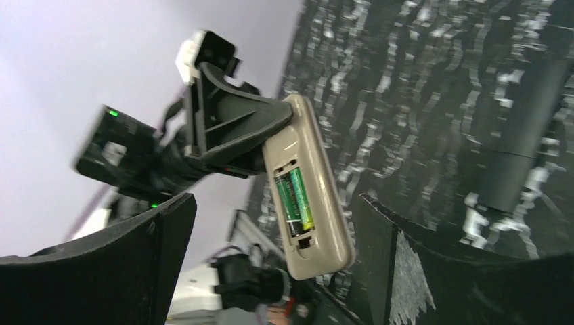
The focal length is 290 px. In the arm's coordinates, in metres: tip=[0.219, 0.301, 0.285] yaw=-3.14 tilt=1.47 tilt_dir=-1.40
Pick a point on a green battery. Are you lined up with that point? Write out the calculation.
Green battery: pixel (296, 172)
Spot straight below the gripper: (521, 253)
Error right in the picture: about -0.030 m
Error up in the picture: about 0.038 m
Picture right, in the arm's axes = (cos(yaw), sin(yaw)) = (cos(-3.14), sin(-3.14)) = (-1.000, -0.002)
Picture up, in the arm's axes = (-sin(yaw), cos(yaw)) = (0.002, -1.000)
Move = error right * picture right + error up * picture up = -0.030 * (-1.000, -0.002) + 0.038 * (0.002, -1.000) = (0.030, -0.038) m
Goal = tip + move = (0.219, 0.301) + (0.030, -0.038) = (0.249, 0.263) m
Length of the move = sqrt(0.030^2 + (-0.038)^2) = 0.048 m
Lined up (within 0.02 m)? 0.048 >= 0.02, so no
